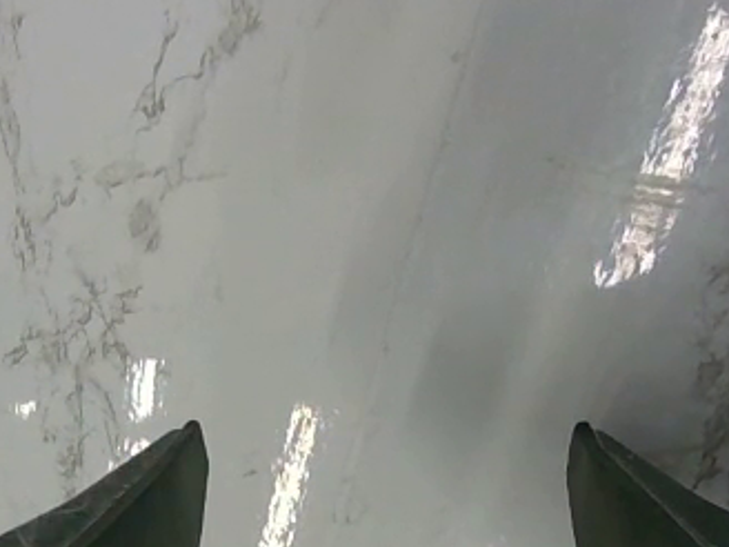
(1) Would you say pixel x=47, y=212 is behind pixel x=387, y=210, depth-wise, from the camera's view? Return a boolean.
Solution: True
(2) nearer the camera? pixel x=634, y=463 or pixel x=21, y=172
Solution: Going with pixel x=634, y=463.
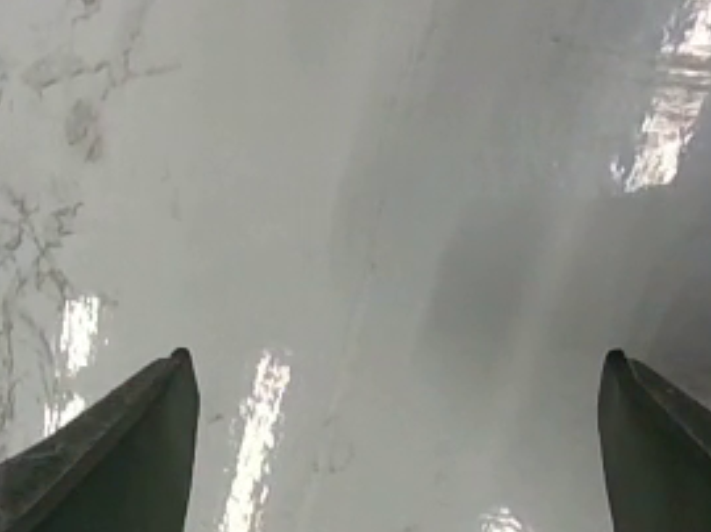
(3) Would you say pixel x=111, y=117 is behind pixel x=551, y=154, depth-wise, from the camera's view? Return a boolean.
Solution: True
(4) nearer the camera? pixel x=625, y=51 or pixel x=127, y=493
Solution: Going with pixel x=127, y=493.
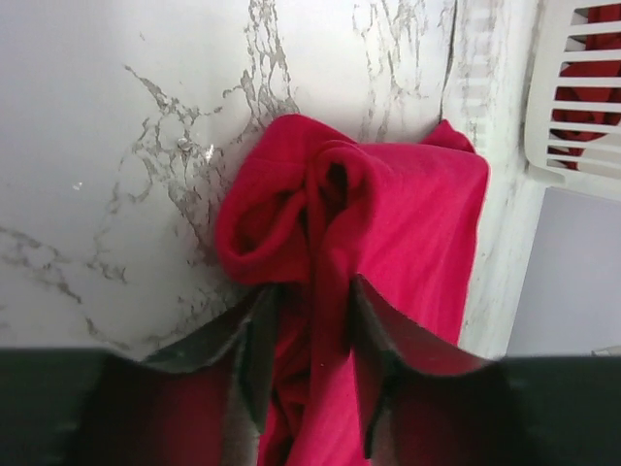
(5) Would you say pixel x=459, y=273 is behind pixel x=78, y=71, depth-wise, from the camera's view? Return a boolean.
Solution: True
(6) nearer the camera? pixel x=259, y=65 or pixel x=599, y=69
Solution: Going with pixel x=259, y=65.
